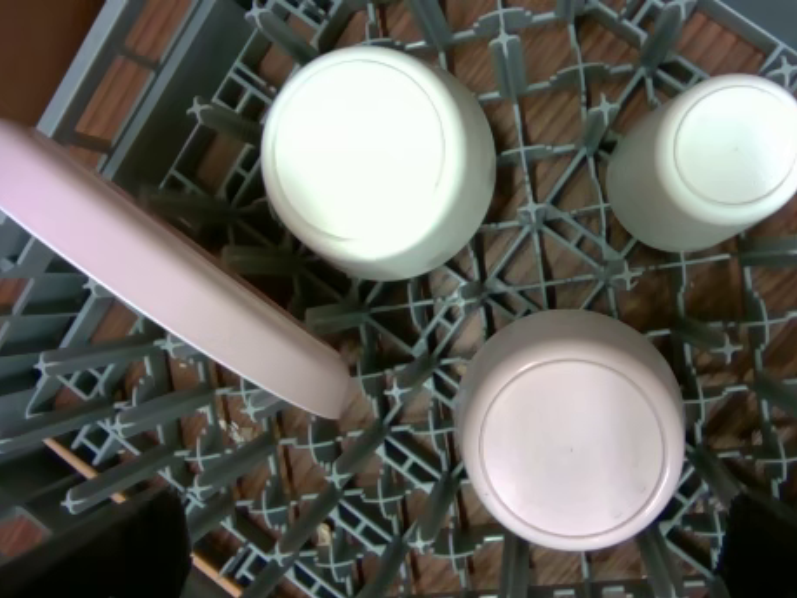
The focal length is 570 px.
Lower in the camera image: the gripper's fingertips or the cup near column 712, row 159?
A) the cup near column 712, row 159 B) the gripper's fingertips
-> B
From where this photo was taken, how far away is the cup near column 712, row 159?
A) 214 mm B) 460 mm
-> A
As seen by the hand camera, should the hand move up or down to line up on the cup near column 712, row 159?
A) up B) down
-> A
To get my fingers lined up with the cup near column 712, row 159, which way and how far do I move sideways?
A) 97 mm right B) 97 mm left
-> A
